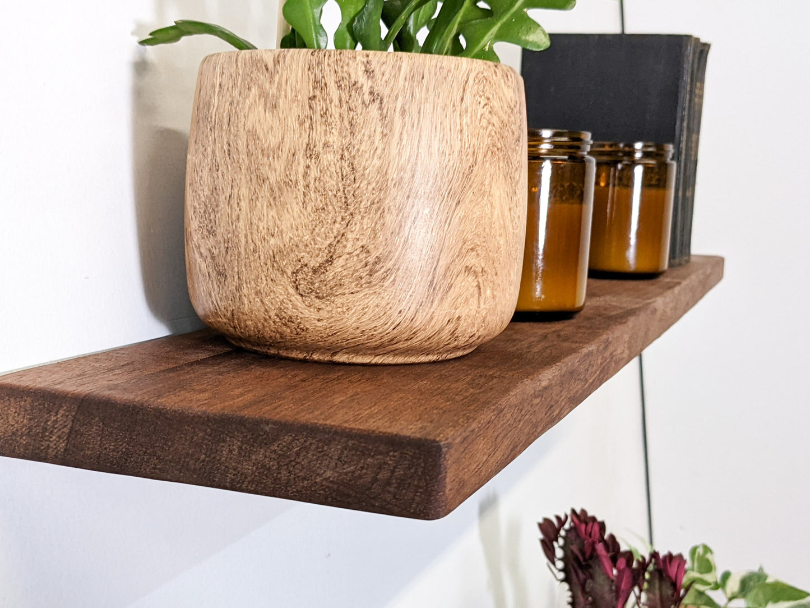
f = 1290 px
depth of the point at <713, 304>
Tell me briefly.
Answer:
I'd estimate 144.0 centimeters.
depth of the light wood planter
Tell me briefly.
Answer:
I'd estimate 59.3 centimeters.
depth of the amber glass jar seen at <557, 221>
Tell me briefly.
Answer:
I'd estimate 74.4 centimeters.
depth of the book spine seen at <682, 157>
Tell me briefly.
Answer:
I'd estimate 99.2 centimeters.
